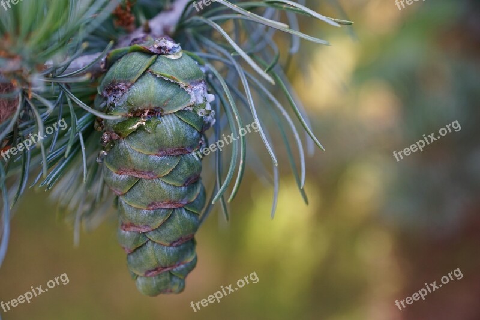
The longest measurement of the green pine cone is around 83 millimetres.
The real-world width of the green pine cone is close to 32 millimetres.
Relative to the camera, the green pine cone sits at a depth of 180 millimetres.
